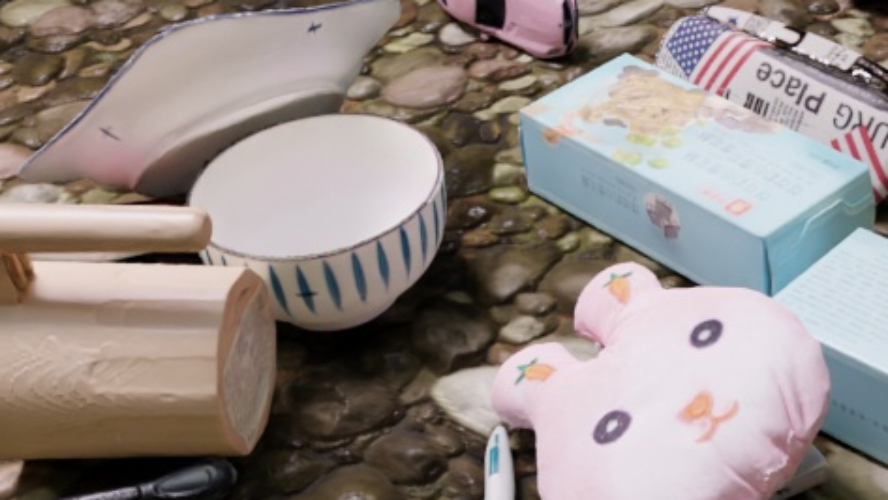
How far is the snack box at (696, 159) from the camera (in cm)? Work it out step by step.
Edges: (526, 106), (832, 249)
Physical size across the line of sight ≈ 16.3 cm
Apparent size = √((832 - 526)² + (249 - 106)²) = 338 px
Focal length ≈ 1720 px
Distance = focal length × physical size / apparent size = 1720 × 16.3 / 338 = 82.9 cm
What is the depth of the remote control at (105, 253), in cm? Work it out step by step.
Edges: (35, 252), (198, 249)
Physical size across the line of sight ≈ 7.6 cm
Apparent size = √((198 - 35)² + (252 - 249)²) = 163 px
Distance = focal length × physical size / apparent size = 1720 × 7.6 / 163 = 80.2 cm
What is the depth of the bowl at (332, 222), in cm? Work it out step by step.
Edges: (188, 202), (446, 202)
Physical size across the line of sight ≈ 11.9 cm
Apparent size = 446 - 188 = 258 px
Distance = focal length × physical size / apparent size = 1720 × 11.9 / 258 = 79.3 cm
